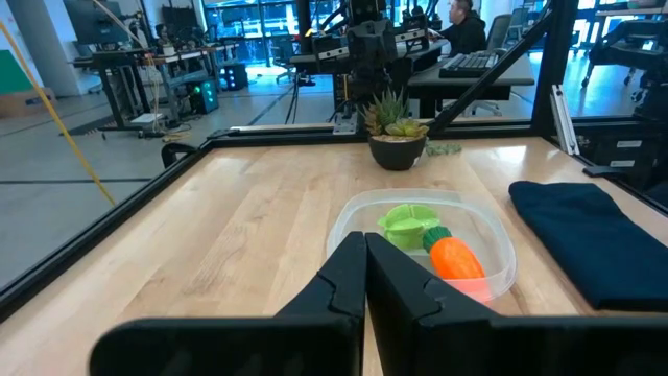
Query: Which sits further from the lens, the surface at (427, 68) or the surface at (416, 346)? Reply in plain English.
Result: Between the surface at (416, 346) and the surface at (427, 68), the object deeper in the scene is the surface at (427, 68).
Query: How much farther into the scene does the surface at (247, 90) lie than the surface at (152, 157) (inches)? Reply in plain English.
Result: Measured from the camera, the surface at (247, 90) sits behind the surface at (152, 157) by 70.6 inches.
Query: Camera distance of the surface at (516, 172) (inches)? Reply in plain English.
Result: The distance from the camera to the surface at (516, 172) is 21.9 inches.
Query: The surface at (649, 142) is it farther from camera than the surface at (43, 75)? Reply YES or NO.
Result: NO
